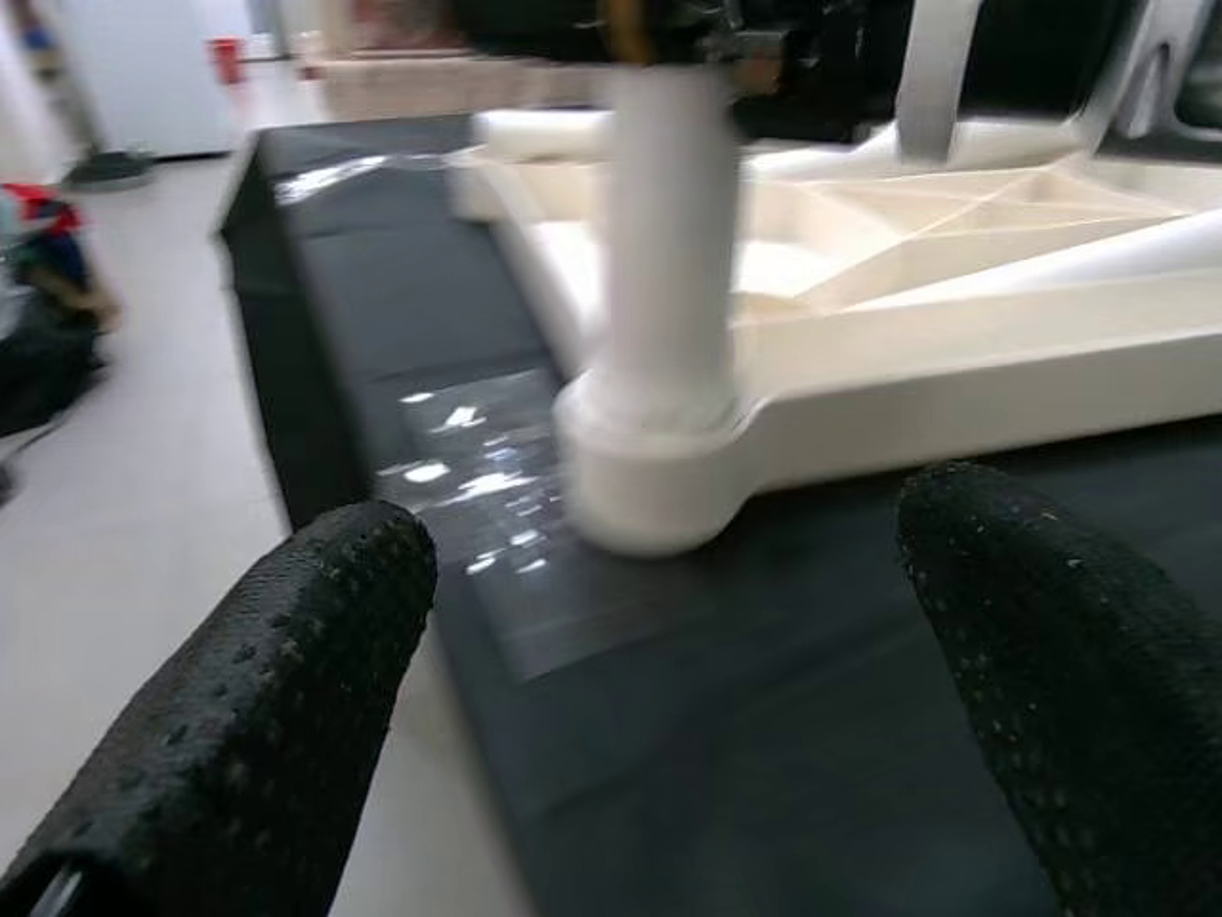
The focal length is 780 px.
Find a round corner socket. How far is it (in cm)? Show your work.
Location: (646, 495)
Edge pixels: (561, 457), (740, 504)
Span in pixels = √((740 − 561)² + (504 − 457)²) = 185 px
Real span ≈ 5.6 cm
Depth = focal length × real span / span in pixels = 780 × 5.6 / 185 = 23.6 cm
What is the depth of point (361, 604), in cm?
7.9
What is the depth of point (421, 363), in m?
0.329
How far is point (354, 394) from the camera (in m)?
0.312
